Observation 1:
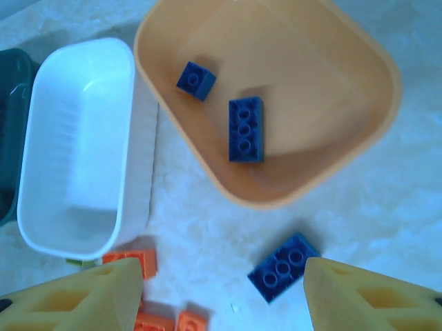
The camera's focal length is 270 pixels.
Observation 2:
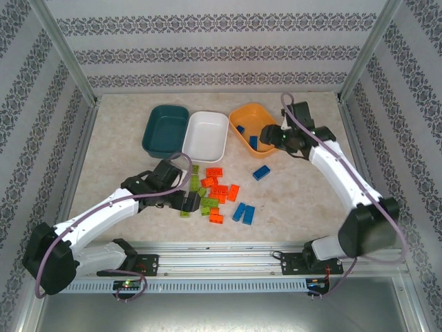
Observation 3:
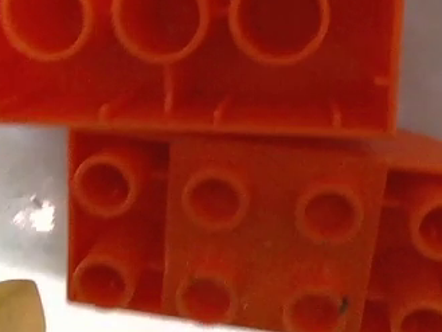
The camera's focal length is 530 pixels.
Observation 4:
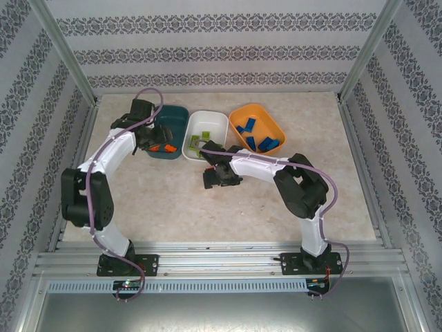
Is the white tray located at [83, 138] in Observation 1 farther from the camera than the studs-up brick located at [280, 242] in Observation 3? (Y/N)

Y.

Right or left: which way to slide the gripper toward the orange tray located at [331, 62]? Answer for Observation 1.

right

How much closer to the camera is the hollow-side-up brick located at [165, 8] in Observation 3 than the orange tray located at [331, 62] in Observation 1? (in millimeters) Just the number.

185

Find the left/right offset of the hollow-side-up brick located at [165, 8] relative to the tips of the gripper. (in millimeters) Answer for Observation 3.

13 to the left

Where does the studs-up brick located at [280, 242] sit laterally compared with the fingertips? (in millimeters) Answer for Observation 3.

4 to the right

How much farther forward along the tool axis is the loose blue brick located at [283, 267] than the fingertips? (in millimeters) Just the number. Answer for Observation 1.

115

